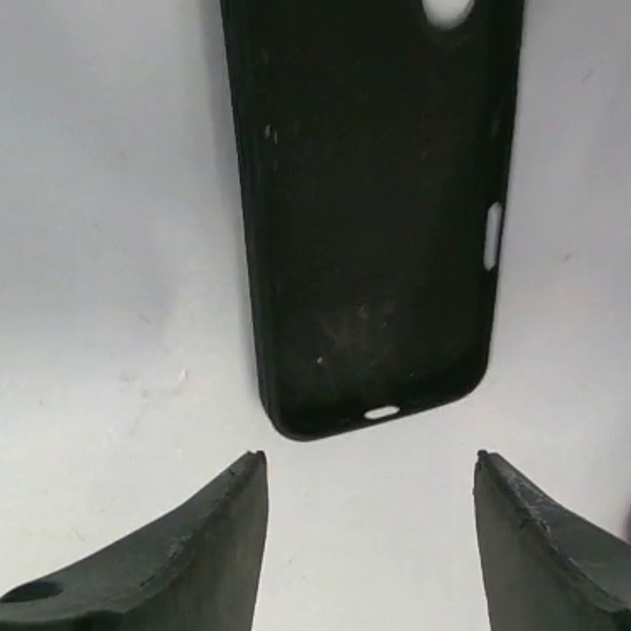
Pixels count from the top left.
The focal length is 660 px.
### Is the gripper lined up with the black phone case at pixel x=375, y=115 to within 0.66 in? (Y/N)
N.

